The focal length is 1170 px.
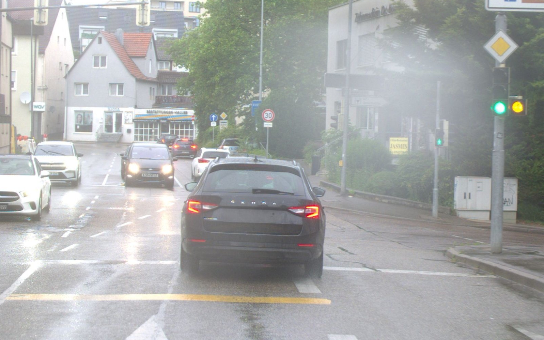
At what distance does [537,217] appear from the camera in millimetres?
39631

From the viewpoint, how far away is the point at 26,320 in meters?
10.5

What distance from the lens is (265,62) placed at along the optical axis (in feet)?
226

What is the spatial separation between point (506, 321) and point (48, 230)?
12.5 meters

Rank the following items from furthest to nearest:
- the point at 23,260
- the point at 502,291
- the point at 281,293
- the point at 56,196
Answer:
the point at 56,196, the point at 23,260, the point at 502,291, the point at 281,293

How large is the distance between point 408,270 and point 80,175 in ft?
91.8

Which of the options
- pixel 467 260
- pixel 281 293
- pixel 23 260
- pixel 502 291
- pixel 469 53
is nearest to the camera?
pixel 281 293

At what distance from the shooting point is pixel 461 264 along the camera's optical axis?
61.1 feet

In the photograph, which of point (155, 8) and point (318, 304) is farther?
point (155, 8)

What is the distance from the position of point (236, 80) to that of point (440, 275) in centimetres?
5297

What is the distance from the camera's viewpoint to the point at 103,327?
32.9 ft

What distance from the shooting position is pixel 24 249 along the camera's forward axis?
58.5 feet

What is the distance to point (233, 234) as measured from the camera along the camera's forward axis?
1327cm

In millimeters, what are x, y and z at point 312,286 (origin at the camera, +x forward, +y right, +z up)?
(13787, 478, -1360)

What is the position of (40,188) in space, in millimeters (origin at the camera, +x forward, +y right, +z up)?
(25354, -5035, -402)

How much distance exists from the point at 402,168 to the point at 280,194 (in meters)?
37.1

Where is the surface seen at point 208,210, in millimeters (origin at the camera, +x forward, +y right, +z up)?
(13440, -730, -459)

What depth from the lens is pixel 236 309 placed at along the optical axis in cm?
1124

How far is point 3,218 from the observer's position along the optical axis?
82.3 ft

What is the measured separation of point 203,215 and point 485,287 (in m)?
3.76

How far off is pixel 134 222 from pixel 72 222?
129 centimetres

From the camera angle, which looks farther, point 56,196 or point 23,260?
point 56,196

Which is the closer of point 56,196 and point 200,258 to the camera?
point 200,258
